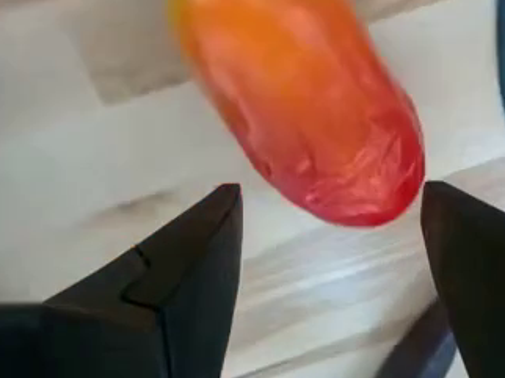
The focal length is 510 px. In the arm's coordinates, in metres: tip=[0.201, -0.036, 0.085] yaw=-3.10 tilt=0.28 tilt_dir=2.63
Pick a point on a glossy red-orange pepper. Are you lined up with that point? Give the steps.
Glossy red-orange pepper: at (303, 90)
Spot straight below the gripper: (286, 117)
Offset right in the image ≈ 0.004 m
Offset up in the image ≈ 0.008 m
Image right, in the arm's axes = (cos(yaw), sin(yaw)) = (cos(-3.10), sin(-3.10)) = (-0.999, -0.042)
Image up, in the arm's axes = (-sin(yaw), cos(yaw)) = (0.042, -0.999)
Move = offset right × image right + offset up × image up = 0.004 × (-0.999, -0.042) + 0.008 × (0.042, -0.999) = (-0.004, -0.008) m
Target = tip + move = (0.201, -0.036) + (-0.004, -0.008) = (0.197, -0.044) m
Length of the move = √((-0.004)² + (-0.008)²) = 0.009 m
Lined up (within 0.02 m)? 0.009 < 0.02, so yes
